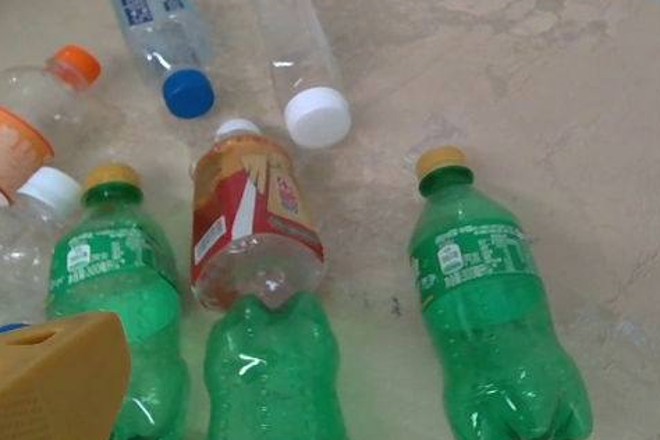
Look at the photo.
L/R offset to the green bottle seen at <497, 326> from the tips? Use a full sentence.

The horizontal offset in the image from the tool tip to the green bottle seen at <497, 326> is 0.04 m right.

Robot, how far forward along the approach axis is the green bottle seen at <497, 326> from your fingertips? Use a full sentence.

The forward offset of the green bottle seen at <497, 326> from the gripper's fingertips along the gripper's pointing direction is 0.11 m.

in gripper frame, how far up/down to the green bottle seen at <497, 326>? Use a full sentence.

The TCP, moving up or down in the end effector's frame to center on the green bottle seen at <497, 326>, needs to go 0.11 m down.

